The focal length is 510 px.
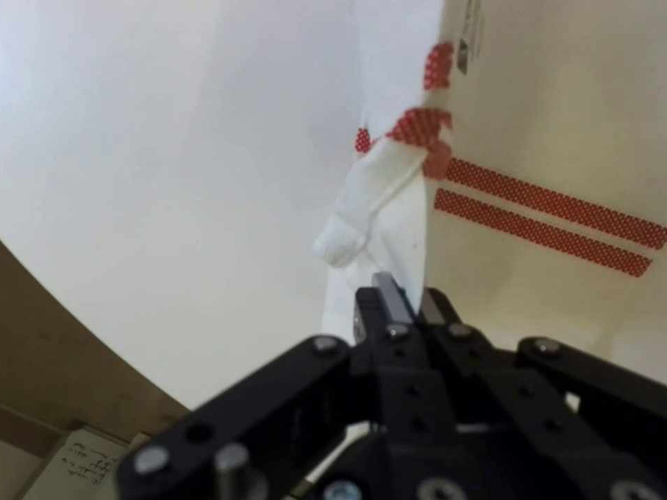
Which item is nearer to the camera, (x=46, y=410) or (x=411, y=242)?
(x=411, y=242)

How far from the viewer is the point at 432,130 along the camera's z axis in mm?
143

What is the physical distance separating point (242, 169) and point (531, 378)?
0.177 meters

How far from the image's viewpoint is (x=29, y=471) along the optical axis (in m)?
1.400

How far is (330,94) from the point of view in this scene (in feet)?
0.738

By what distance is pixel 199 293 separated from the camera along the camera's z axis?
0.283 metres

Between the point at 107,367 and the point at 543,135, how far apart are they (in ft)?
4.761

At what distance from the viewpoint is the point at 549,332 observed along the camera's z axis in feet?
0.855

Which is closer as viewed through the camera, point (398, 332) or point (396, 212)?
point (398, 332)

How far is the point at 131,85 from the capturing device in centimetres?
23.6

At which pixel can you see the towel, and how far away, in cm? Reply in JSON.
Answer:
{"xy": [406, 229], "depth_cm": 15.6}

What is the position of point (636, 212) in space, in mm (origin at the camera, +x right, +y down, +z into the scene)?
(130, -16, 229)

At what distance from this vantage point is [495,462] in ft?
0.298

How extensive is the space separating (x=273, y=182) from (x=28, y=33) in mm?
134

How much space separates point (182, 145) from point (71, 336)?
1.345m

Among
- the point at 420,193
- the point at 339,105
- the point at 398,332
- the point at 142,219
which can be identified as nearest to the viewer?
the point at 398,332

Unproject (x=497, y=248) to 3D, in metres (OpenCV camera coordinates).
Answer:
(0.077, 0.000, 0.245)

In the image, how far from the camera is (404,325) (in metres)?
0.133
